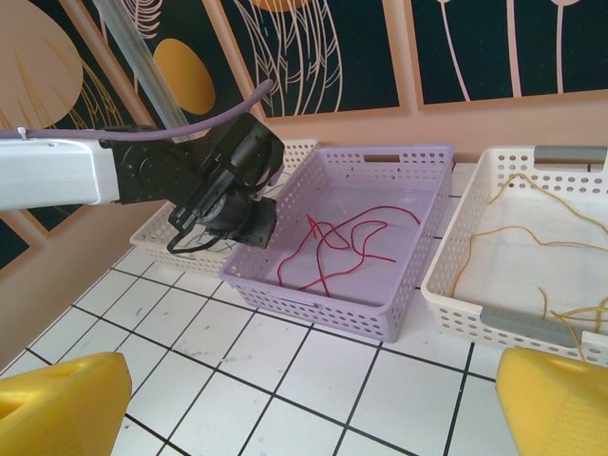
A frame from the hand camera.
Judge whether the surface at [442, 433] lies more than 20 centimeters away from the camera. Yes
